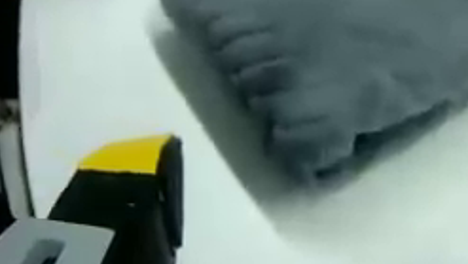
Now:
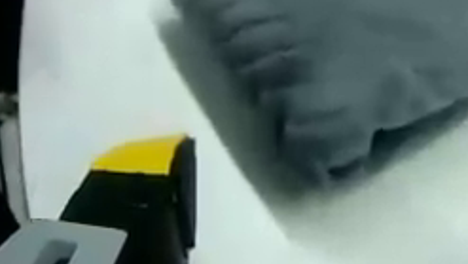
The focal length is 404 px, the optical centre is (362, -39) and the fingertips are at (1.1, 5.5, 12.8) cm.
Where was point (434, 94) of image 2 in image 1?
[412, 99]
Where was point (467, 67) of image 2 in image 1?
[444, 73]
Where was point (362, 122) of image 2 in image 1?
[344, 127]
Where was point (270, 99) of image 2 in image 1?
[258, 105]
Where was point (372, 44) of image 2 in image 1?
[354, 52]
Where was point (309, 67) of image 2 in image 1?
[294, 75]
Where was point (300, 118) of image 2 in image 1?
[287, 123]
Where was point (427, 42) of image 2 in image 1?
[407, 49]
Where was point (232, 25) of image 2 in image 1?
[222, 36]
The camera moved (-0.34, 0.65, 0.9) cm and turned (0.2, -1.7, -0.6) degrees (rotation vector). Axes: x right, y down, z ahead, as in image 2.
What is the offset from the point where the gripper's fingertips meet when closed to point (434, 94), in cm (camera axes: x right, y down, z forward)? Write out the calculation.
Match in image 1: (412, 99)
Lens distortion: too large to triangulate
Estimated depth ≈ 15.2 cm
Right of the camera ≈ 2.9 cm
Down from the camera ≈ 5.2 cm
From the fingertips = (right, down, depth) - fingertips = (2.9, 5.2, 15.2) - (1.1, 5.5, 12.8) = (1.8, -0.3, 2.4) cm
Would the fingertips close on that exact spot? no
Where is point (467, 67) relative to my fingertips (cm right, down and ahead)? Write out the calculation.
Match in image 1: (444, 73)
Lens distortion: too large to triangulate
Estimated depth ≈ 16.8 cm
Right of the camera ≈ 4.6 cm
Down from the camera ≈ 4.6 cm
From the fingertips = (right, down, depth) - fingertips = (4.6, 4.6, 16.8) - (1.1, 5.5, 12.8) = (3.5, -0.9, 4.0) cm
Would the fingertips close on that exact spot? no
